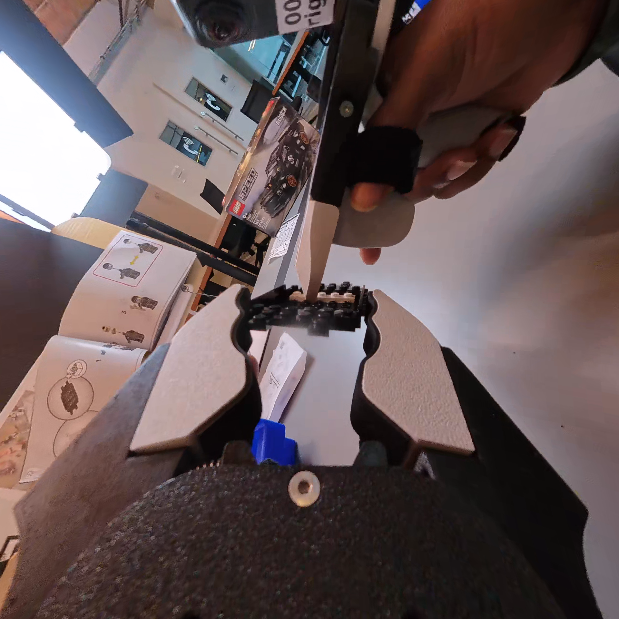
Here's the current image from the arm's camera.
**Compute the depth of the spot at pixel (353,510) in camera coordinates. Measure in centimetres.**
Maybe 5 cm.

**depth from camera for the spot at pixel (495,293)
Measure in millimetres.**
The spot at pixel (495,293) sits about 175 mm away.

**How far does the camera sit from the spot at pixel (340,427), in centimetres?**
Estimated at 24 cm.

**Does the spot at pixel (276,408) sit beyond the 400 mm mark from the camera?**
No

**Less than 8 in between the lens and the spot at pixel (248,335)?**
Yes

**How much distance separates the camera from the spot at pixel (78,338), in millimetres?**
Close to 372 mm.

